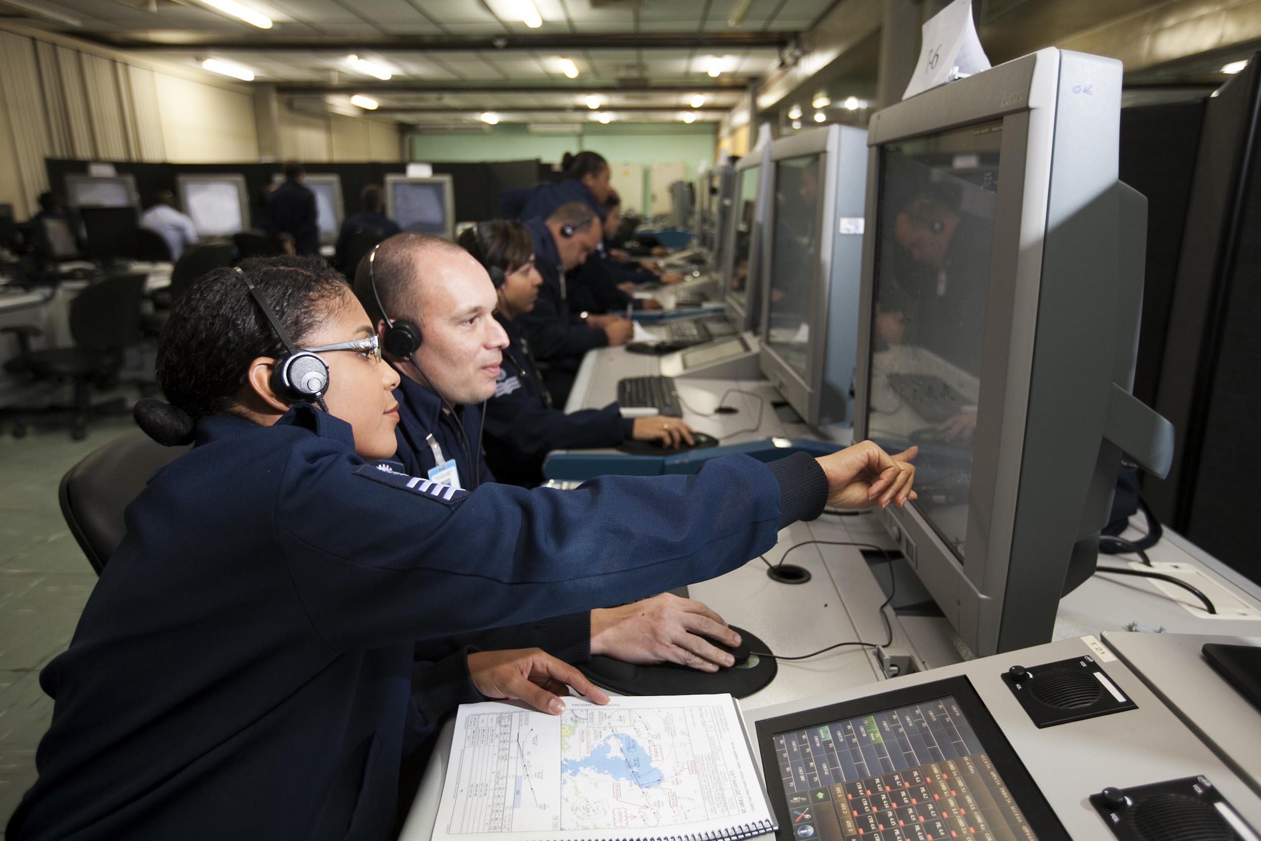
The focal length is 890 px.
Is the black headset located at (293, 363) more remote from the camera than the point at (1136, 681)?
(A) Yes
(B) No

(A)

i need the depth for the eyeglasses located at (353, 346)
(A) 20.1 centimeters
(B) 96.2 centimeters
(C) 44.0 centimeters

(B)

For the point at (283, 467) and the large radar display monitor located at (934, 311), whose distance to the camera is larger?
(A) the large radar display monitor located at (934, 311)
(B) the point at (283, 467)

(A)

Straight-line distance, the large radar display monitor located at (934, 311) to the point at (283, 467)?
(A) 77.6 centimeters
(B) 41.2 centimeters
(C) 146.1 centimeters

(A)

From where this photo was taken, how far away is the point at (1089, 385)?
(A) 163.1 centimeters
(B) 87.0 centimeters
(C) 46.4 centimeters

(B)

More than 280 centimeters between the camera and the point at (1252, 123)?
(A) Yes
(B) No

(B)

